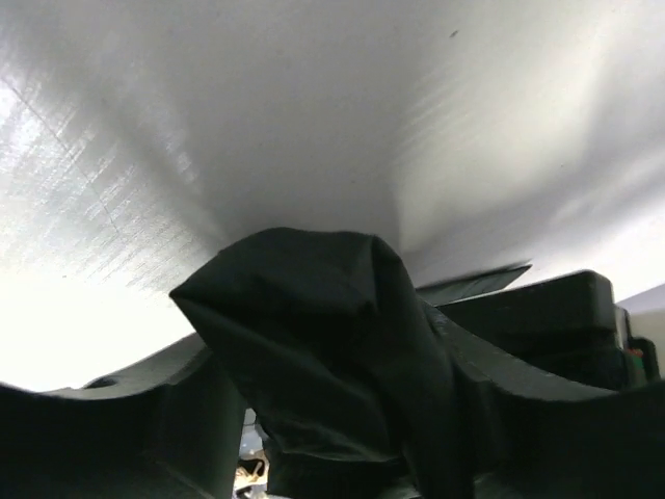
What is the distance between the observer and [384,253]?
94 millimetres

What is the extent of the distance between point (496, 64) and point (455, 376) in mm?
64

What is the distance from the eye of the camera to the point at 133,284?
0.374ft

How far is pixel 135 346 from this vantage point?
154mm

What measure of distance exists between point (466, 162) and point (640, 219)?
0.502 feet

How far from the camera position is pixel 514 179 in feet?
0.41

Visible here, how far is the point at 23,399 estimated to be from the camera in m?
0.04

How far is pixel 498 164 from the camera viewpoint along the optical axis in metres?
0.12

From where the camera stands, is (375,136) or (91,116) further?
(375,136)

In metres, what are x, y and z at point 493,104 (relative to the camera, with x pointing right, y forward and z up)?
(0.036, 0.092, 0.034)

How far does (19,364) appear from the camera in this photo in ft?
0.45

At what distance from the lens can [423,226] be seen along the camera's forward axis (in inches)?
5.37

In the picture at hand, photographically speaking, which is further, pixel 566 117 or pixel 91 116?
pixel 566 117

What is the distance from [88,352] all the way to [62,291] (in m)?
0.05

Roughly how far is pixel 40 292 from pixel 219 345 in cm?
5.8

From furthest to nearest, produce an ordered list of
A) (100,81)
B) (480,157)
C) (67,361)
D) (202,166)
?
1. (67,361)
2. (480,157)
3. (202,166)
4. (100,81)

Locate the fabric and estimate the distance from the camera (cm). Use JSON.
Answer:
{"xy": [323, 344], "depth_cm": 8.7}

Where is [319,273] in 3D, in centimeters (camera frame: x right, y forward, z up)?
(-0.3, 8.5, -0.4)
